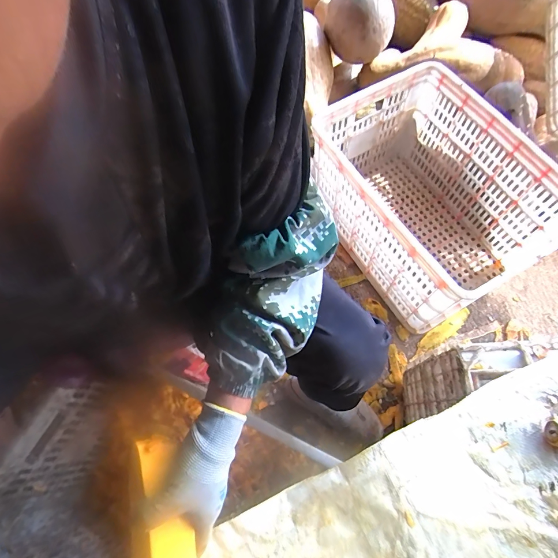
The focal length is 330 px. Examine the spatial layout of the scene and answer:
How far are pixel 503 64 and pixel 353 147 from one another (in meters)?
0.43

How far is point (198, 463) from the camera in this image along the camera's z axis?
1.027ft

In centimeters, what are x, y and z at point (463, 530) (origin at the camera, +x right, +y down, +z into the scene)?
(20.9, 28.4, 34.9)

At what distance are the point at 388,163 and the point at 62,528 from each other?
1.15 meters

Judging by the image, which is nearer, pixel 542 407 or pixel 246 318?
pixel 246 318

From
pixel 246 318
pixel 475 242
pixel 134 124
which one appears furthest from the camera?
pixel 475 242

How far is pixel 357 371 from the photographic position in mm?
358

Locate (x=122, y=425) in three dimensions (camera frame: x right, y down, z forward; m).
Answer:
(-0.316, 0.298, 0.674)

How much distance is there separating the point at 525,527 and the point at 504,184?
0.66 m

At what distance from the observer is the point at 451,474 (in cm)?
37.1

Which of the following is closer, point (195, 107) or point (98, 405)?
point (195, 107)

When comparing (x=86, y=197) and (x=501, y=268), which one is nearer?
(x=86, y=197)

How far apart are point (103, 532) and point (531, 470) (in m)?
0.76

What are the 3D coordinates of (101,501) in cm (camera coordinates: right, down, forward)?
(-36.4, 46.0, 68.2)

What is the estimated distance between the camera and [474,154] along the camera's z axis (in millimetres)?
750

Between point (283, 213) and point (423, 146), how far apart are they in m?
0.76

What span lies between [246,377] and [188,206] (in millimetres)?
187

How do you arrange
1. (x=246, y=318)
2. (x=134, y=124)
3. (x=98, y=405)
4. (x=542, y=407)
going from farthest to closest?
(x=98, y=405) > (x=542, y=407) > (x=246, y=318) > (x=134, y=124)

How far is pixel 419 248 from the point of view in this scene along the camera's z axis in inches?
22.11

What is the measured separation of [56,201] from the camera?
0.575ft

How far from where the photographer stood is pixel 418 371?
2.037 feet

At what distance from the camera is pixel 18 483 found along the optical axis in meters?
0.54

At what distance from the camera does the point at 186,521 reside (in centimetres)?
33.4
